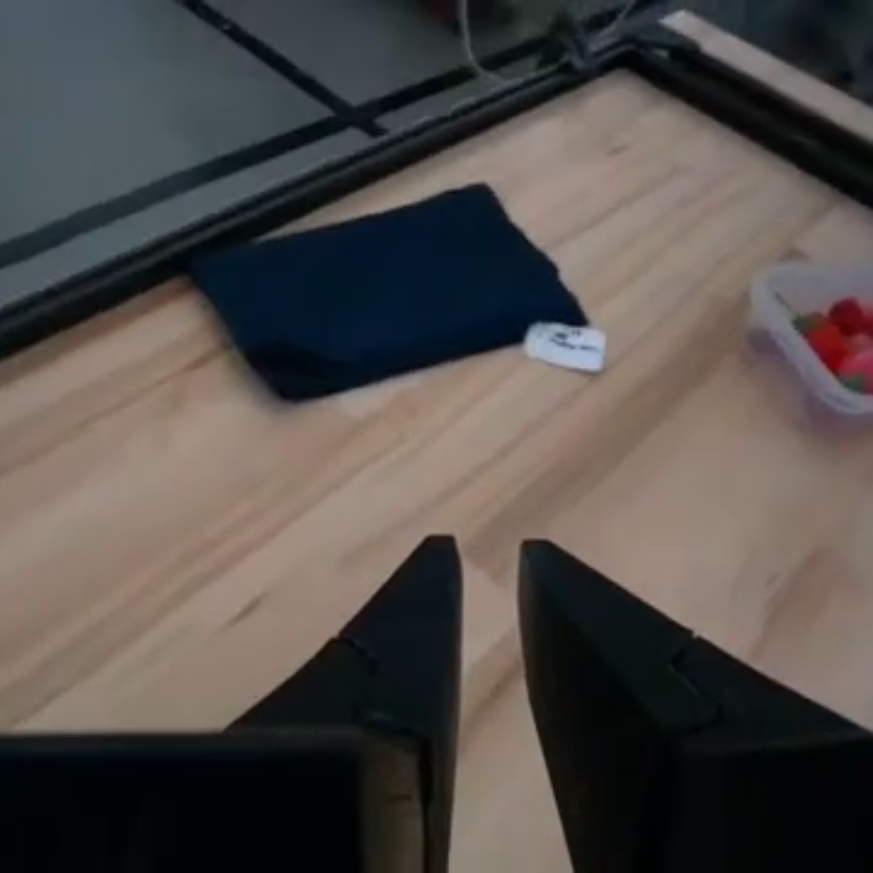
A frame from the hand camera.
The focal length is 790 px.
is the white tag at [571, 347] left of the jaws no
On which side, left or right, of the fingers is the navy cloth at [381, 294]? Left for the navy cloth at [381, 294].
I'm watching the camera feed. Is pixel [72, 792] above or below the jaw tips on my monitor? In the photo, pixel [72, 792] is below the jaw tips.
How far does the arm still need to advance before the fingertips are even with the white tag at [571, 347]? 41.0 centimeters from the fingertips.
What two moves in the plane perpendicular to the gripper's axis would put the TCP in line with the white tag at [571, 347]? It's 8.9 centimeters right and 6.1 centimeters down in the gripper's frame.
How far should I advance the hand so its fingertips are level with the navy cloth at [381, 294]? Roughly 40.7 centimeters.
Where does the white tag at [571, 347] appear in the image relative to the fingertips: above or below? The white tag at [571, 347] appears above the fingertips in the image.
